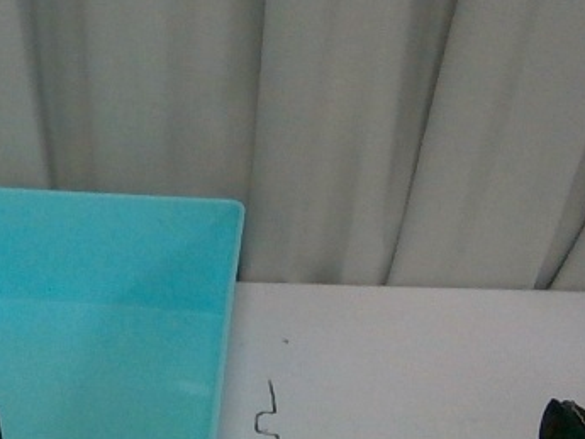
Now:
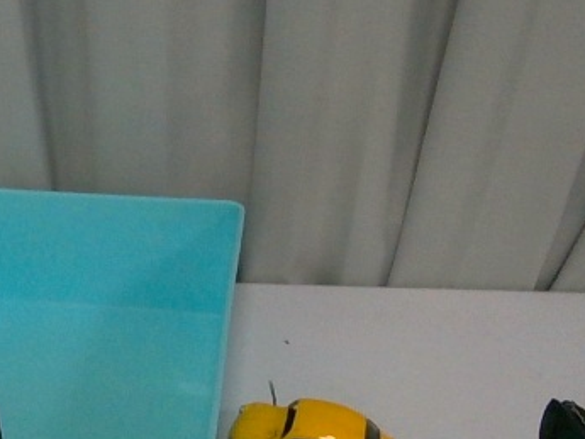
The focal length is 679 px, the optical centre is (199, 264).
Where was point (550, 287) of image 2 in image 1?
[549, 286]
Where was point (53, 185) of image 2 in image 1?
[52, 184]
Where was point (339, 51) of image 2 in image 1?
[339, 50]
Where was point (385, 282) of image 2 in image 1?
[384, 281]
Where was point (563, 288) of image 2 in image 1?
[563, 287]
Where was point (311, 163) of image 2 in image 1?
[310, 162]
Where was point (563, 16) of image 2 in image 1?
[563, 14]
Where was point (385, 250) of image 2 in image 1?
[385, 249]
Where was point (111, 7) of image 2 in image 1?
[109, 6]
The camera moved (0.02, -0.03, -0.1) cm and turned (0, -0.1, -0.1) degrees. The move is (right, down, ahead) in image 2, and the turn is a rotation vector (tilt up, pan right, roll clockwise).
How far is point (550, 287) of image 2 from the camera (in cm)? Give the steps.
Same point in image 1: (549, 286)
Lens distortion: small
Without the rotation = (549, 286) rotated by (0, 0.1, 0.1) degrees = (550, 287)
Disparity in x = 550 - 550 = 0 px, too small to triangulate
Depth ≈ 60.7 cm
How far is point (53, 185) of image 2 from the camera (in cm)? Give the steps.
Same point in image 1: (52, 184)
Lens distortion: small
Without the rotation = (52, 184) rotated by (0, 0.1, 0.1) degrees = (53, 184)
Disparity in y = 184 - 185 = -1 px, too small to triangulate
Depth ≈ 55.0 cm
